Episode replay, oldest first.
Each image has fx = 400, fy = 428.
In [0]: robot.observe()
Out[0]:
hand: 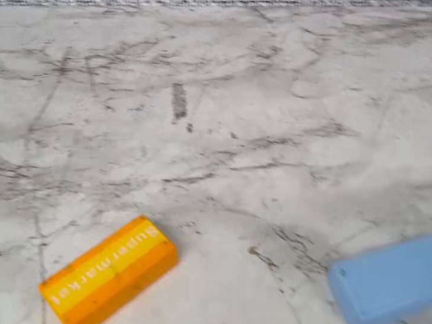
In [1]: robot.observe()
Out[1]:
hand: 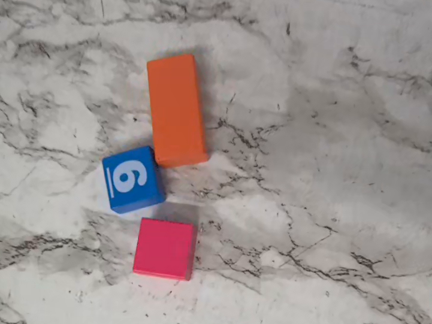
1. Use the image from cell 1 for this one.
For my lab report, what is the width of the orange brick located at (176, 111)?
Approximately 3.0 centimetres.
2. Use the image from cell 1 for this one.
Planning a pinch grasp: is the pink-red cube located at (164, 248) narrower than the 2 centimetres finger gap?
No.
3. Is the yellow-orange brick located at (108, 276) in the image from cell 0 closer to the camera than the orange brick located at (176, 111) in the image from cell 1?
Yes.
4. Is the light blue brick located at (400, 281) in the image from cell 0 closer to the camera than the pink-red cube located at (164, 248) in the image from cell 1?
Yes.
